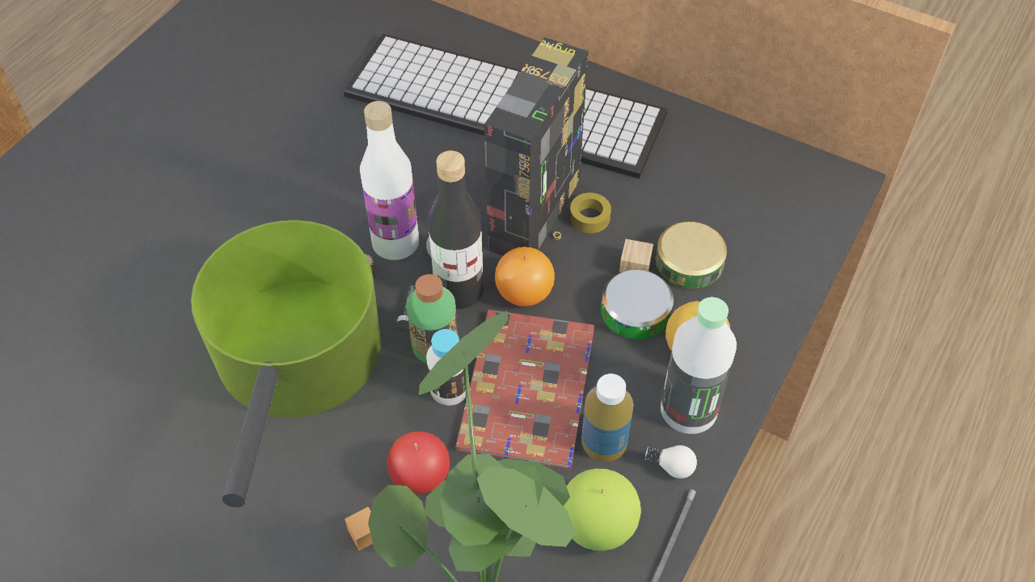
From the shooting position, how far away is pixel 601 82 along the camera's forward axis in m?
1.603

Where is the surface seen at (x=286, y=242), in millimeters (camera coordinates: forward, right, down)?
(1327, -273, -58)

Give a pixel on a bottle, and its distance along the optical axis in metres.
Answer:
(699, 369), 1.159 metres

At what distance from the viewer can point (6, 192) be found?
1479mm

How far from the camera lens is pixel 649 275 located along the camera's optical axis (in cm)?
135.5

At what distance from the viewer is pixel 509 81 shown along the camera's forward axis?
1581mm

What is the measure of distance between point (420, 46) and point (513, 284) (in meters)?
0.480

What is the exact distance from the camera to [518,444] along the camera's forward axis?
49.10 inches

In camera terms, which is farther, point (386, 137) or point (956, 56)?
point (956, 56)

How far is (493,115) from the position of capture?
1246 millimetres

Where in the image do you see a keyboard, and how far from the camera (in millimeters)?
(482, 86), 1578 millimeters

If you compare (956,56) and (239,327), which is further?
(956,56)

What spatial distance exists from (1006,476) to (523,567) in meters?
1.238

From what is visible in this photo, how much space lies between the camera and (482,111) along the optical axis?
1.549m

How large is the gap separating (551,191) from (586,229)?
0.083 metres

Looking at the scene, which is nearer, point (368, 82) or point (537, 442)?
point (537, 442)

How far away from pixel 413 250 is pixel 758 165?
18.84 inches

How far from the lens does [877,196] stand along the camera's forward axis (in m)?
1.535

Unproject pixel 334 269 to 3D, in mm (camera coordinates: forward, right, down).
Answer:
(1355, -221, -26)
